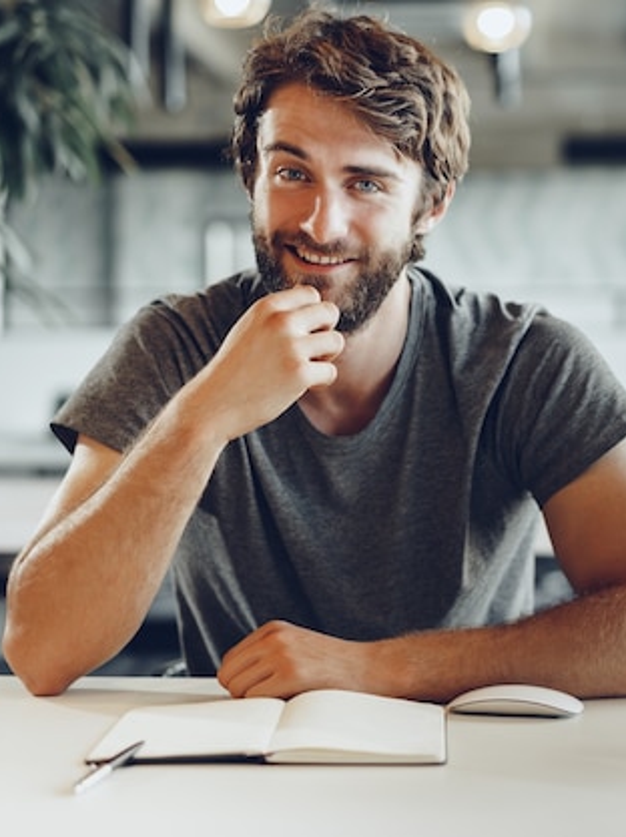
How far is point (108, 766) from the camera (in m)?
0.948
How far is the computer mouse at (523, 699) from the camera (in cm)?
112.6
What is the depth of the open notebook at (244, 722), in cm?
103.6
